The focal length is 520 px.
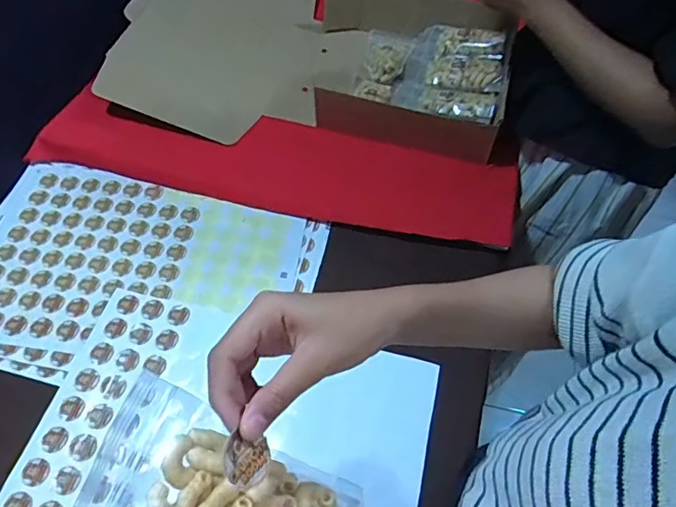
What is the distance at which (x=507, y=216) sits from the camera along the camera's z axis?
1107mm

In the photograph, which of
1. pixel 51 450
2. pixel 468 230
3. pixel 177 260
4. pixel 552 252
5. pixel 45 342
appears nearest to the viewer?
pixel 51 450

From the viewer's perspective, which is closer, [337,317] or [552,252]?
[337,317]

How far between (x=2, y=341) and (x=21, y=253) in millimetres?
147

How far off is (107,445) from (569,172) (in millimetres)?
747

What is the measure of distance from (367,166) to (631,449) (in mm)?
803

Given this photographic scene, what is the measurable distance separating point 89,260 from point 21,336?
0.141 metres

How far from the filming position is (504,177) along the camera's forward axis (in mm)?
1014

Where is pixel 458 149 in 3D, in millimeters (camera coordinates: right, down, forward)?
(203, -175, 872)

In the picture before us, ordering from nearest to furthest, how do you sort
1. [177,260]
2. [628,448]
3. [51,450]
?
[628,448], [51,450], [177,260]

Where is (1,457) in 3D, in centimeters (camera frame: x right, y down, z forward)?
(-46.9, 28.3, 71.9)

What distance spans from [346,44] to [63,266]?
0.704m

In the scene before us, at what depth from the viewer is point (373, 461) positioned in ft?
2.073

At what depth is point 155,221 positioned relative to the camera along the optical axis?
0.823 m

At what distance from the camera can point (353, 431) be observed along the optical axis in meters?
0.644

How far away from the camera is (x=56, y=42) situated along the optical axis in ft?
2.922

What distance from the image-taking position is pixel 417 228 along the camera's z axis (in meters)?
1.144

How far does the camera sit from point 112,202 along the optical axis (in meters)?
0.846

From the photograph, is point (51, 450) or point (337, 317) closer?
point (337, 317)

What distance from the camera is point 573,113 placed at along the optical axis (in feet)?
2.561

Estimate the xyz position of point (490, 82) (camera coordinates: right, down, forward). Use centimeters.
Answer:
(27.2, -30.5, 92.3)

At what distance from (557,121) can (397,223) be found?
0.419 meters
